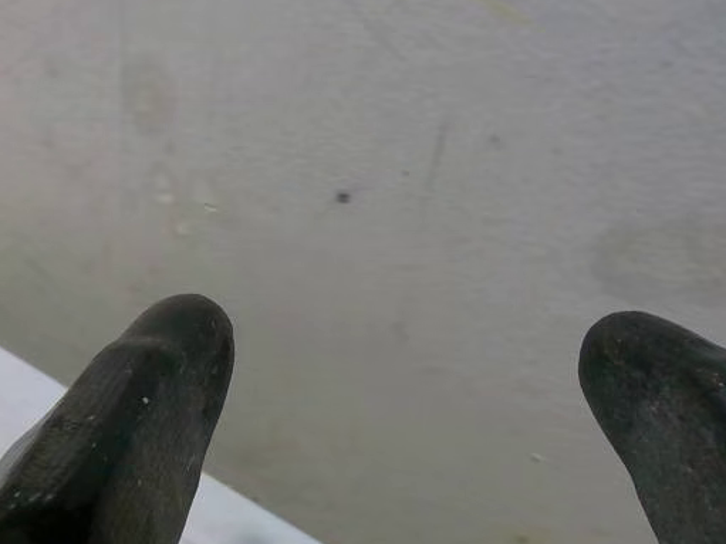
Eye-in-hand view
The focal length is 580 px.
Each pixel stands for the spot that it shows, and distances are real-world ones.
distance pixel (108, 107) to pixel (365, 408) - 274mm
closest to lens, pixel (506, 335) or pixel (108, 107) - pixel (506, 335)
pixel (272, 226) distance from viewpoint - 361mm
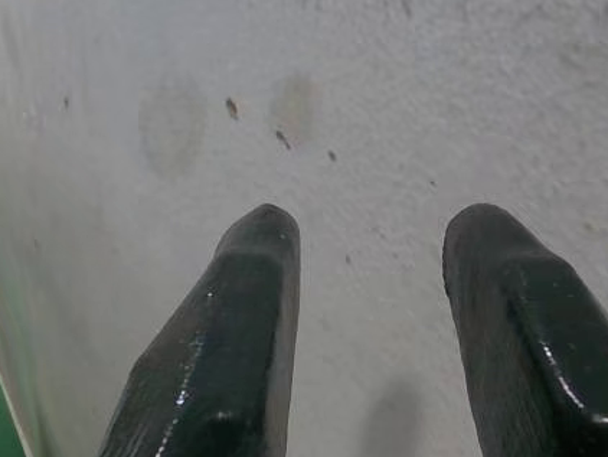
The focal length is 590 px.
distance pixel (9, 340) to pixel (0, 264) - 113mm
closest to lens, pixel (565, 88) or pixel (0, 264) - pixel (565, 88)
pixel (23, 51) distance from viewpoint - 525mm
